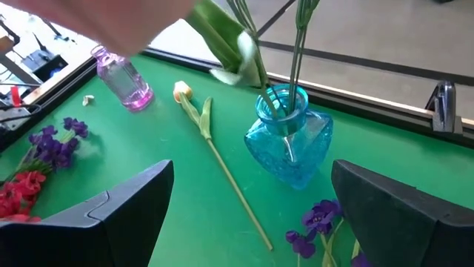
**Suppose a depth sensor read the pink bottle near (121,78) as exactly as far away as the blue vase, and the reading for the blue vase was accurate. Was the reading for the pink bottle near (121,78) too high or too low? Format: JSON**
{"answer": "too low"}

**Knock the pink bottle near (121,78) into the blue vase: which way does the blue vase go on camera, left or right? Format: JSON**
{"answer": "right"}

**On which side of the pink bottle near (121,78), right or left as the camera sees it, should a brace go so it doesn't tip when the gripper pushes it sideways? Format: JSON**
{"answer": "left"}

